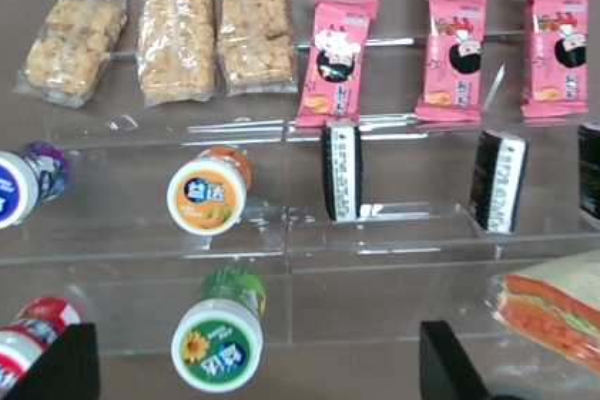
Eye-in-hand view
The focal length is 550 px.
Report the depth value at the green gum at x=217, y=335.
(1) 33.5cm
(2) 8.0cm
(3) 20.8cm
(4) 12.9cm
(1) 33.5cm
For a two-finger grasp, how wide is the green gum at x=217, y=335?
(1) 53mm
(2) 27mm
(1) 53mm
